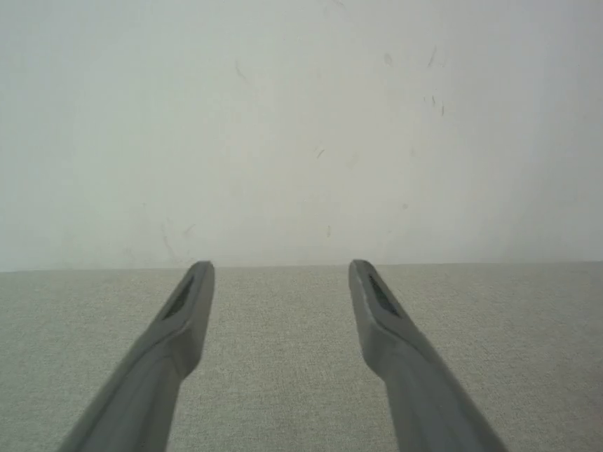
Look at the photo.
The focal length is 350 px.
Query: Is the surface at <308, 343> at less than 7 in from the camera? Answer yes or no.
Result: no
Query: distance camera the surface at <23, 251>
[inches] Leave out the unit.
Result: 20.7
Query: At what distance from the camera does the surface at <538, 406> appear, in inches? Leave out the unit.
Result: 9.9
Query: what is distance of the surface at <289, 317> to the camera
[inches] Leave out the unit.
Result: 13.2
